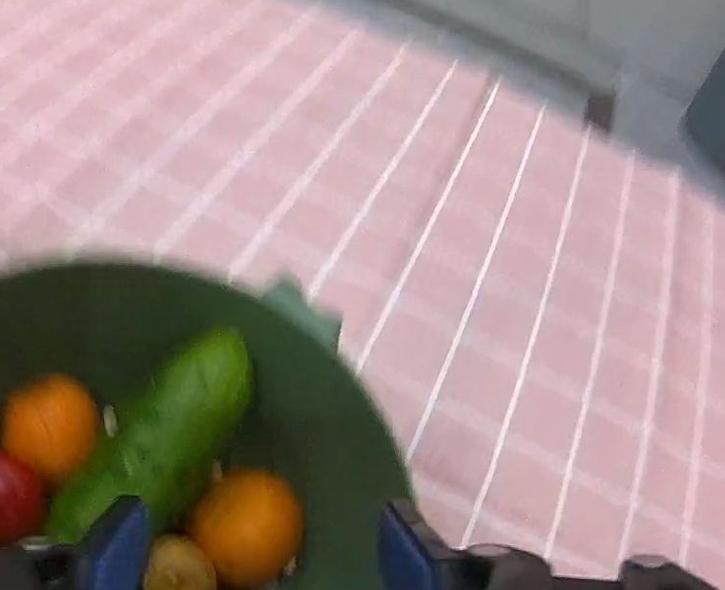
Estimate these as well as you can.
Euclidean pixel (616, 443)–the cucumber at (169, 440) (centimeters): 23.5
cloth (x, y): (82, 76)
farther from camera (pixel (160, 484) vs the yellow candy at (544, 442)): Not visible.
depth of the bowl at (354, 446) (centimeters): 24.1
